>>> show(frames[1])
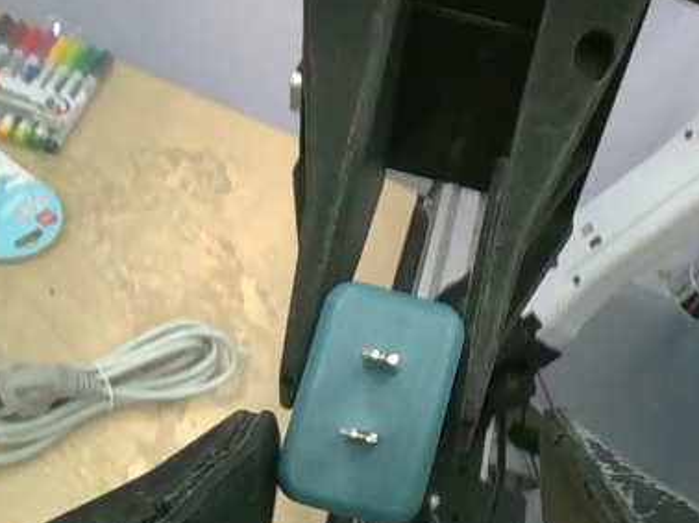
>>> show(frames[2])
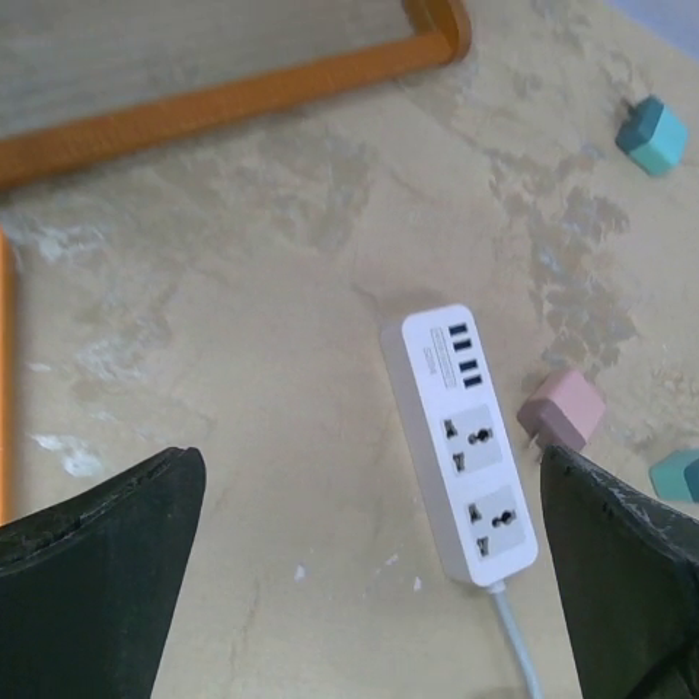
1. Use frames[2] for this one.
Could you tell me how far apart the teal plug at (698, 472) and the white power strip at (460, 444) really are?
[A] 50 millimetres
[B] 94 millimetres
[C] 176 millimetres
C
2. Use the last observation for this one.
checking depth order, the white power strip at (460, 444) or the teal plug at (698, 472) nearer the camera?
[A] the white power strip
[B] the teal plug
A
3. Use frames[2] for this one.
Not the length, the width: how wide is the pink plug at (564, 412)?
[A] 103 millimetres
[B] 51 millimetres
B
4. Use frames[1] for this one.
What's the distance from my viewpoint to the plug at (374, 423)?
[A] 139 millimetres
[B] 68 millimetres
A
